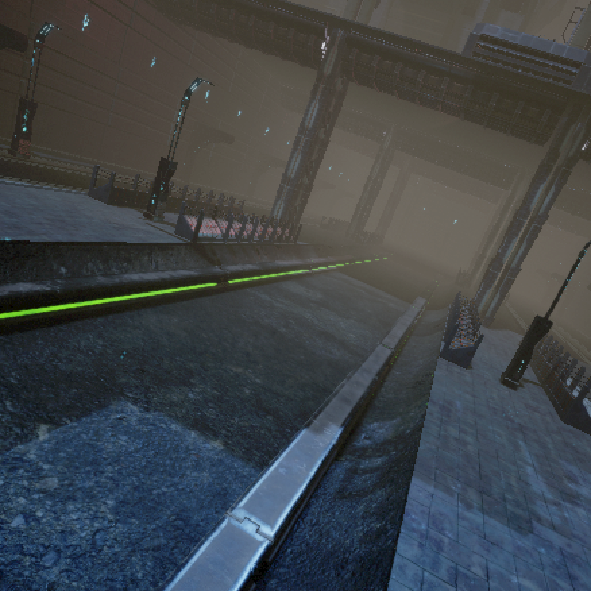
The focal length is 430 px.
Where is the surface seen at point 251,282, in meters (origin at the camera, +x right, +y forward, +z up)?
(-1.77, 18.26, 0.48)

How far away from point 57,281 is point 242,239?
11.4m

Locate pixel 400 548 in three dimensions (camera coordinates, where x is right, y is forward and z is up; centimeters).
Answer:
(130, 508, -313)

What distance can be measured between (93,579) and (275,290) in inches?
587

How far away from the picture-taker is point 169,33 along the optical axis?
3120cm

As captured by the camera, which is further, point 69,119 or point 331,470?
point 69,119

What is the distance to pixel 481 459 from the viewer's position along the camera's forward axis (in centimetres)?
809

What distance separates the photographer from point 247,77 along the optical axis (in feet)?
135

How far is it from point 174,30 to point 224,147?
11.7m

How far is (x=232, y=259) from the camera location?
64.3 ft

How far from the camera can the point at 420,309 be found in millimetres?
23602

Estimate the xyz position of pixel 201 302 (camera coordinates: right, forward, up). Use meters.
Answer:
(-3.00, 14.29, -0.29)

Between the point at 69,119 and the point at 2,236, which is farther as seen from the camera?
the point at 69,119

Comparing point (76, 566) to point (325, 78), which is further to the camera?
point (325, 78)

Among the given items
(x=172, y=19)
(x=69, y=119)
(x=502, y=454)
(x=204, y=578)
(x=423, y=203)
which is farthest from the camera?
(x=423, y=203)

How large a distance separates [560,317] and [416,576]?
59037 millimetres

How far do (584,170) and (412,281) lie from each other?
16.1 metres

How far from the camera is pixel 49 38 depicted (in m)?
24.4

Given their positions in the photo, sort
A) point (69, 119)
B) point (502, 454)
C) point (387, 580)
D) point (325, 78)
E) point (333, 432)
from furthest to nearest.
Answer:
point (69, 119), point (325, 78), point (502, 454), point (333, 432), point (387, 580)

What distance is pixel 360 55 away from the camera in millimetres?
24410

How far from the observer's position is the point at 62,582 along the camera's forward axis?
14.9ft

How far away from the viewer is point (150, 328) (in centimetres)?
1114

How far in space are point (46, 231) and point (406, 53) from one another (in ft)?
66.1
